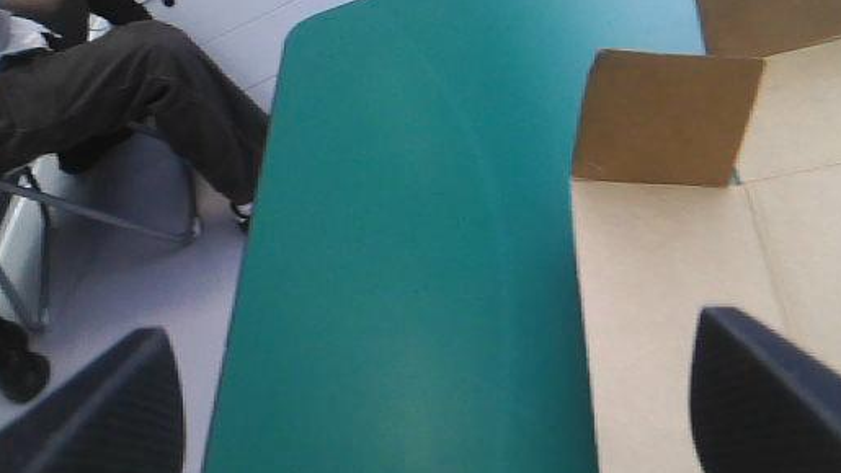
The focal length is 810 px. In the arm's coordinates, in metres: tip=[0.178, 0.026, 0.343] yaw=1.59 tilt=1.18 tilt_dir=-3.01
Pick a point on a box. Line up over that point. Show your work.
Box: pixel (766, 175)
Where the gripper would land: below the picture
Gap right in the picture ≈ 0.122 m
Gap up in the picture ≈ 0.247 m
Picture right, in the arm's axes = (cos(yaw), sin(yaw)) = (cos(1.59), sin(1.59)) = (-0.019, 1.000)
Picture up, in the arm's axes = (-sin(yaw), cos(yaw)) = (-1.000, -0.019)
Move = gap right * picture right + gap up * picture up = 0.122 * (-0.019, 1.000) + 0.247 * (-1.000, -0.019) = (-0.249, 0.117) m
Target = tip + move = (0.178, 0.026) + (-0.249, 0.117) = (-0.071, 0.143) m
Distance to move = sqrt((-0.249)^2 + 0.117^2) = 0.275 m
Lined up to begin with (within 0.02 m)? 0.275 >= 0.02, so no
